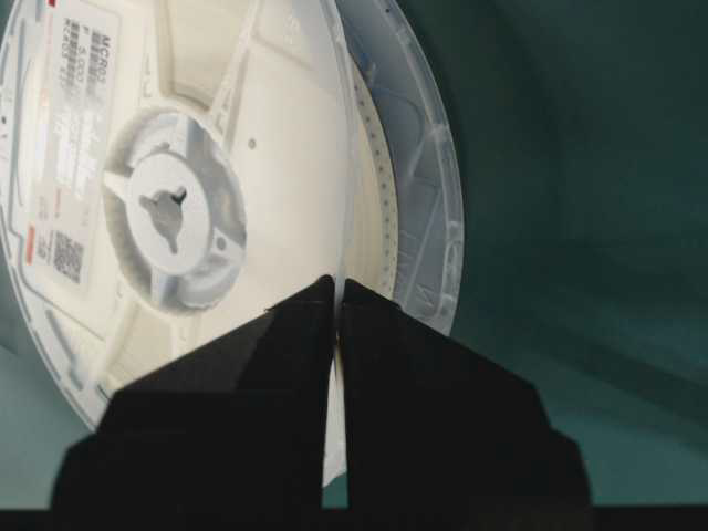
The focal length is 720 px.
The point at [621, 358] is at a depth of 150 millimeters.
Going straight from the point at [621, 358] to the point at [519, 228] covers 35 millimeters.
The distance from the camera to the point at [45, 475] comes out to 297 millimeters.
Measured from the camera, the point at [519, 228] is 157 millimeters away.
